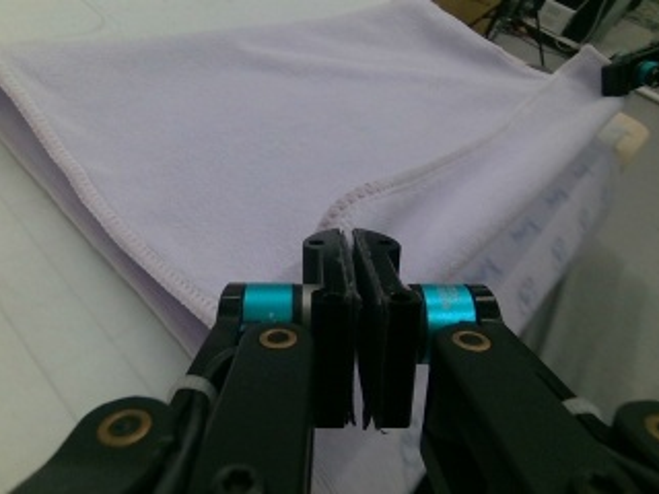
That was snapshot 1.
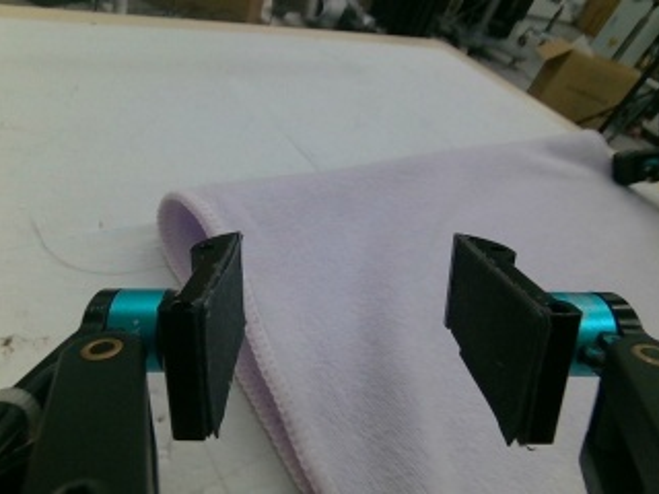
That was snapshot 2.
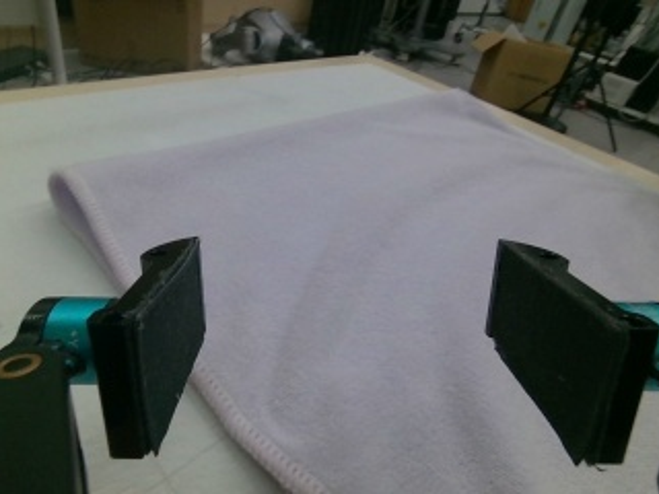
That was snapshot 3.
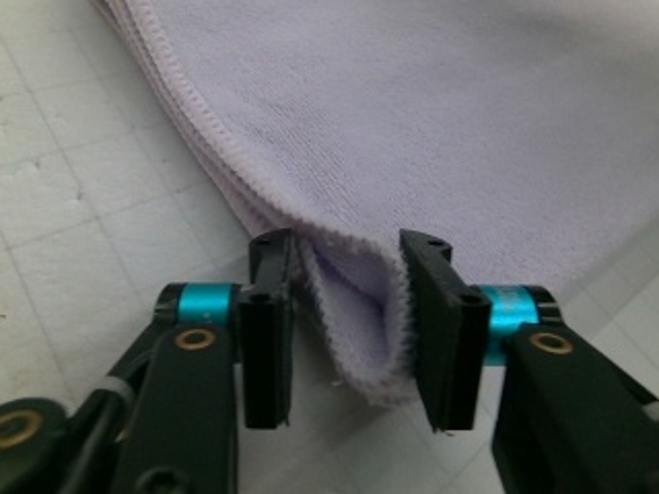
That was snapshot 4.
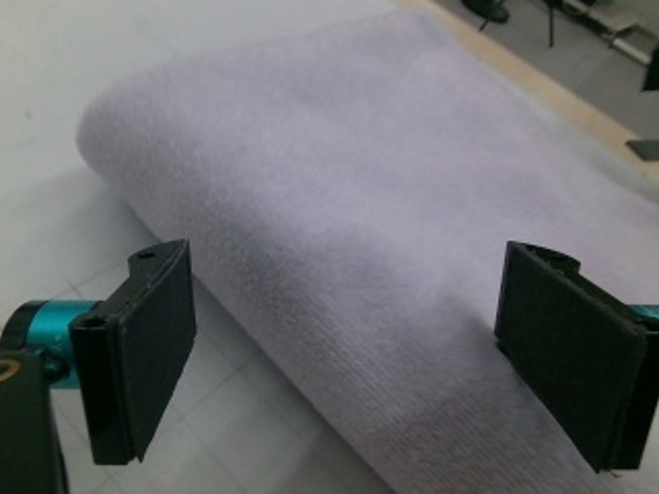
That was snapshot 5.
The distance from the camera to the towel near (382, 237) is 101mm.
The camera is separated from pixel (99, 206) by 140mm.
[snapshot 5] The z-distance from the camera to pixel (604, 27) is 2744mm.
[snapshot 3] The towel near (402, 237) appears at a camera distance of 254mm.
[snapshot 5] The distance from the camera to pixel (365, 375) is 97mm.
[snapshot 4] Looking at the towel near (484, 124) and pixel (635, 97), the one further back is pixel (635, 97).
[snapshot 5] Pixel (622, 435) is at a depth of 67mm.
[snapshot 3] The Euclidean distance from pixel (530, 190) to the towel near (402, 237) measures 142mm.
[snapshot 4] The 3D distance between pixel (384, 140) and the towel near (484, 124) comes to 51mm.
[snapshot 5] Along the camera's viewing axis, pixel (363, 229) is 100mm out.
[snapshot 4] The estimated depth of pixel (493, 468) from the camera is 107mm.
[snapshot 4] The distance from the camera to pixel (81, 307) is 96mm.
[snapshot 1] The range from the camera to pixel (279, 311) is 83mm.
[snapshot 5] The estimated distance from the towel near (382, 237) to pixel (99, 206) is 95mm.
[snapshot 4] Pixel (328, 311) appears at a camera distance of 91mm.
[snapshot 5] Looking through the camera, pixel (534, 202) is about 161mm away.
